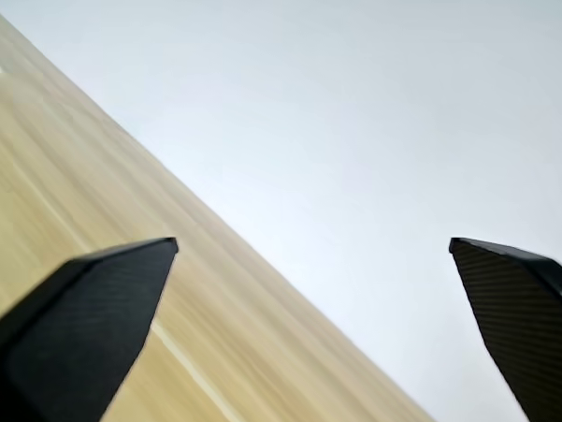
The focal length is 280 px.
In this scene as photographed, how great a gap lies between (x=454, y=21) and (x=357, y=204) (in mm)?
363

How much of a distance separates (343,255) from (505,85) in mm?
418

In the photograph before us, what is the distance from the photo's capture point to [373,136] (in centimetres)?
56.0

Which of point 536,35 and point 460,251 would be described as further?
point 536,35

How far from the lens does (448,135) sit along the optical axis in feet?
1.729

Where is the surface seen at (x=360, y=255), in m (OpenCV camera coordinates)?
(0.163, 0.092, 0.573)

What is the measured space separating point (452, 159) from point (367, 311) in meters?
0.334

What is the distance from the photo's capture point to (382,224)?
0.561 m

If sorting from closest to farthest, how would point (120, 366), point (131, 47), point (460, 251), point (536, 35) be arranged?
point (120, 366), point (460, 251), point (536, 35), point (131, 47)

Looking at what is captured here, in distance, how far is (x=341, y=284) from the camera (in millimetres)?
581

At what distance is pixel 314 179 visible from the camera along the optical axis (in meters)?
0.592

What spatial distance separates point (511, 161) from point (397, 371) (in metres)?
0.448

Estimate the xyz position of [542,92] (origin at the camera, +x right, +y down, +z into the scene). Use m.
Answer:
(0.449, -0.204, 0.478)

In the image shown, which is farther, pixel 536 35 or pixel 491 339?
pixel 536 35

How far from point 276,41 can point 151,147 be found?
364mm

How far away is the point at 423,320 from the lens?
543mm

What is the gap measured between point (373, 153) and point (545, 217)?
1.051 ft

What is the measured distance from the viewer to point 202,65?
2.107 feet

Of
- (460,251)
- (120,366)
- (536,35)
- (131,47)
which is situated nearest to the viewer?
(120,366)

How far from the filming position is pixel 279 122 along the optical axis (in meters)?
0.605

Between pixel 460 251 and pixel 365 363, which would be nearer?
pixel 460 251

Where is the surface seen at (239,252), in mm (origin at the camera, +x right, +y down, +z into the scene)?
(-88, 89, 610)

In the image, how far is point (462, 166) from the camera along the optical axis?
52.3cm
